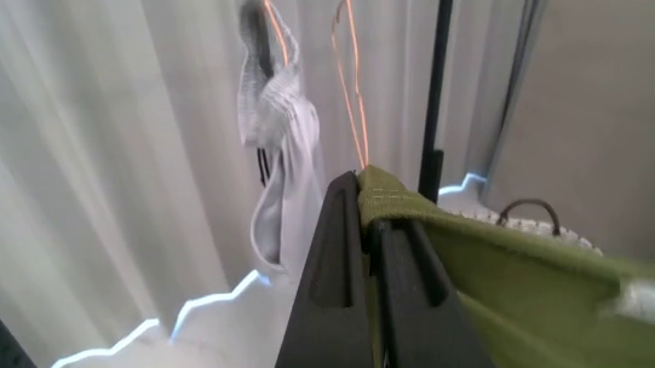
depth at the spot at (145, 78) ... 38.2 inches
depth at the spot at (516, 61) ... 64.5 inches
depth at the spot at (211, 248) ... 51.1 inches
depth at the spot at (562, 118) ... 58.2 inches
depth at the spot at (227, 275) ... 54.6 inches
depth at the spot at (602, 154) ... 54.6 inches
